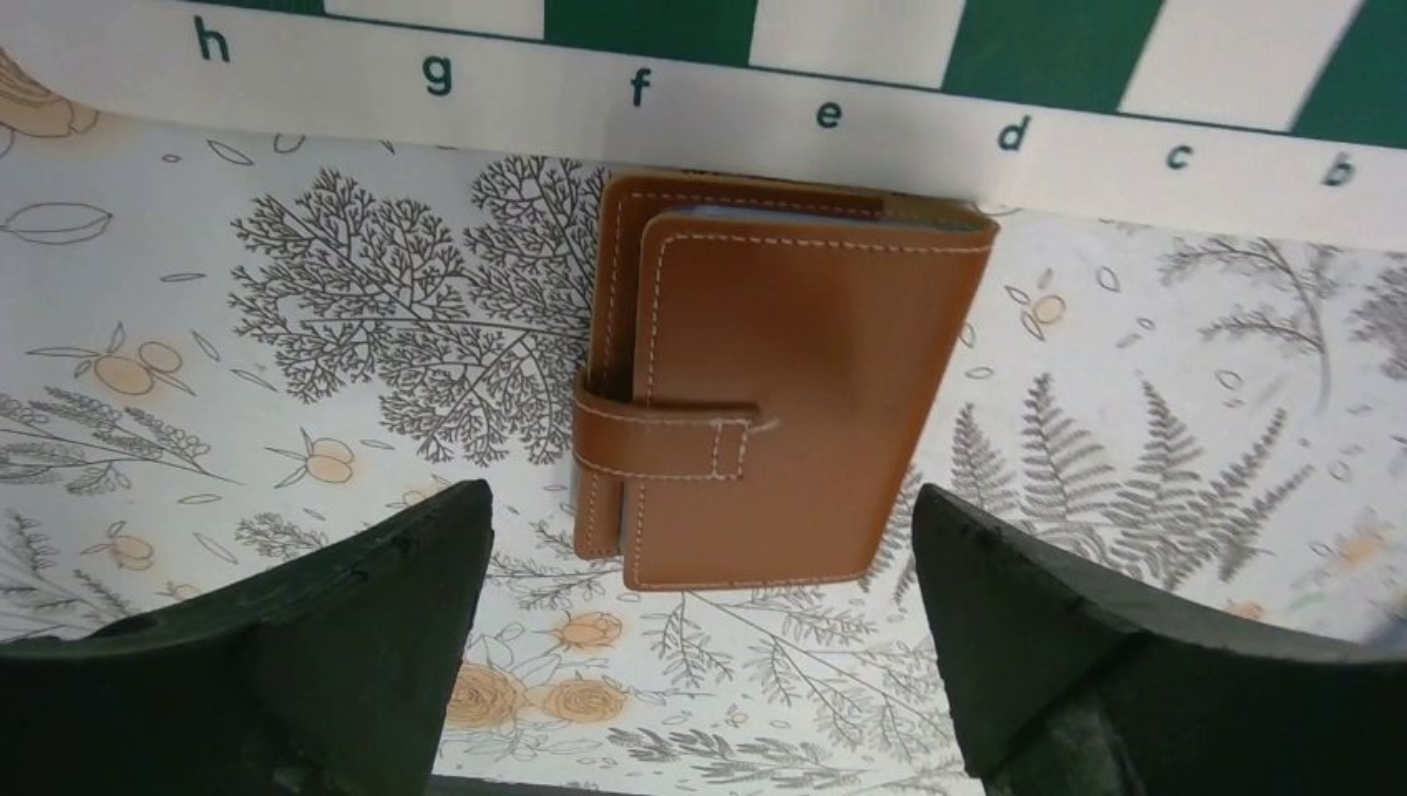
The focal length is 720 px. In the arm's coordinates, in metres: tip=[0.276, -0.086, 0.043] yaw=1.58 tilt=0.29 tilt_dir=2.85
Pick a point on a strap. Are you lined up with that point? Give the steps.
Strap: at (657, 443)
Spot straight below the gripper: (692, 458)
Gap right in the image ≈ -0.008 m
Gap up in the image ≈ 0.005 m
Image right, in the arm's axes = (cos(yaw), sin(yaw)) = (cos(1.58), sin(1.58)) = (-0.009, 1.000)
Image up, in the arm's axes = (-sin(yaw), cos(yaw)) = (-1.000, -0.009)
Move = gap right · image right + gap up · image up = -0.008 · (-0.009, 1.000) + 0.005 · (-1.000, -0.009) = (-0.005, -0.008) m
New position = tip + move = (0.276, -0.086) + (-0.005, -0.008) = (0.271, -0.094) m
Distance to move = √((-0.005)² + (-0.008)²) = 0.009 m
Lined up (within 0.02 m)? 0.009 < 0.02, so yes
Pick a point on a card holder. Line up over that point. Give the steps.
Card holder: at (783, 289)
Spot straight below the gripper: (692, 458)
Gap right in the image ≈ 0.018 m
Gap up in the image ≈ 0.040 m
Image right, in the arm's axes = (cos(yaw), sin(yaw)) = (cos(1.58), sin(1.58)) = (-0.009, 1.000)
Image up, in the arm's axes = (-sin(yaw), cos(yaw)) = (-1.000, -0.009)
Move = gap right · image right + gap up · image up = 0.018 · (-0.009, 1.000) + 0.040 · (-1.000, -0.009) = (-0.040, 0.018) m
New position = tip + move = (0.276, -0.086) + (-0.040, 0.018) = (0.236, -0.068) m
Distance to move = √((-0.040)² + 0.018²) = 0.044 m
Lined up already (within 0.02 m)? 0.044 ≥ 0.02, so no
